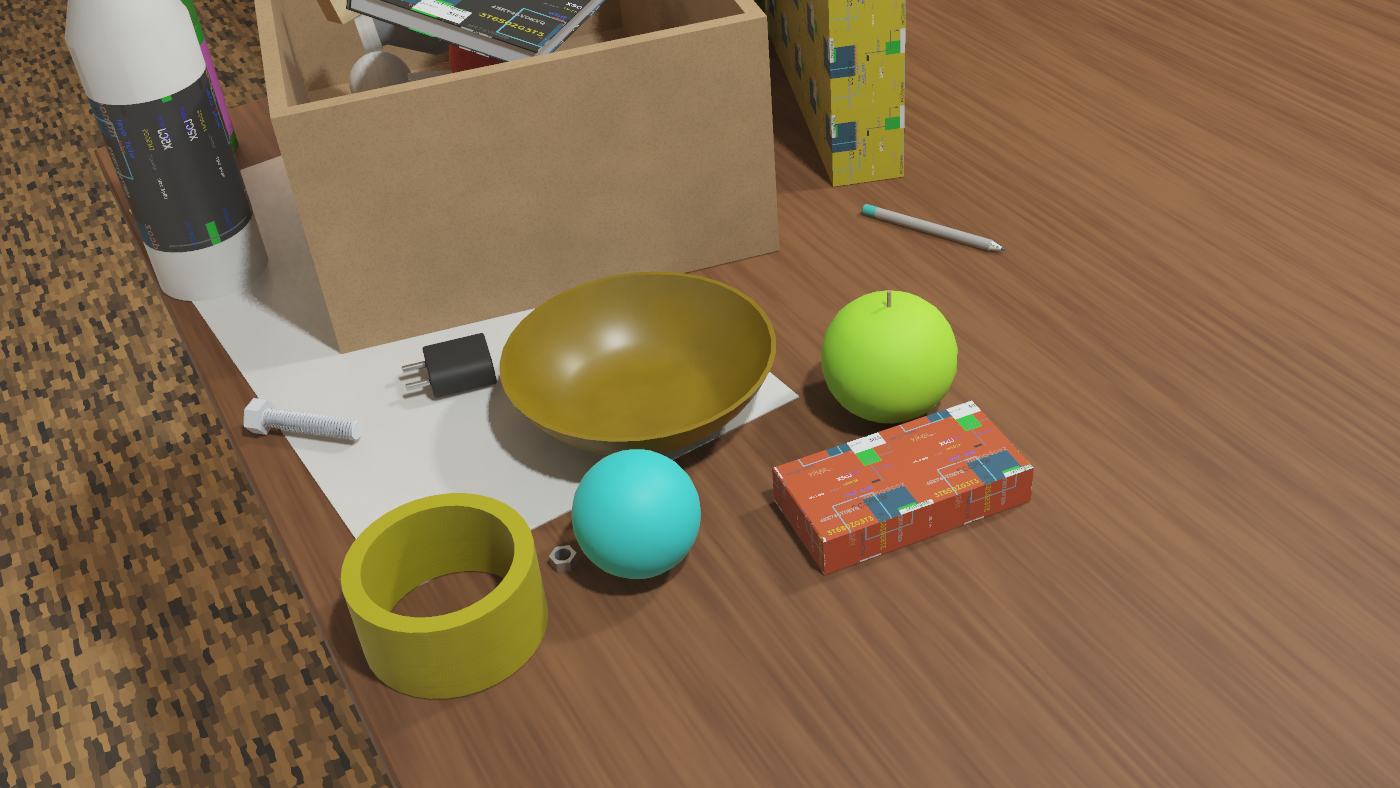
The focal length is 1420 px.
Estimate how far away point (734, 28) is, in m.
0.87
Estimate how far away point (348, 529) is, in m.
0.79
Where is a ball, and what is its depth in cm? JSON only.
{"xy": [636, 514], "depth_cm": 70.3}
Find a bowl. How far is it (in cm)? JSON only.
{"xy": [638, 361], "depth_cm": 88.2}
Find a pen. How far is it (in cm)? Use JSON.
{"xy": [931, 228], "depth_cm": 97.1}
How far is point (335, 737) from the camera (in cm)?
160.4
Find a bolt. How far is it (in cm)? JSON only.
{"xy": [273, 417], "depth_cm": 85.4}
